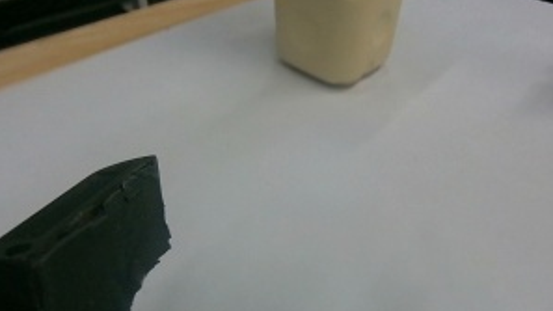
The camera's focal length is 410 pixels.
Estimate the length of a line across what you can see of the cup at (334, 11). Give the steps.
Physical size ~ 9.8 cm
Edges: (276, 11), (399, 11)
Apparent size = 399 - 276 = 123 px
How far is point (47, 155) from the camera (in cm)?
24.9
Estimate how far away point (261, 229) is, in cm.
22.2
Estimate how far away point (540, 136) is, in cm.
31.1
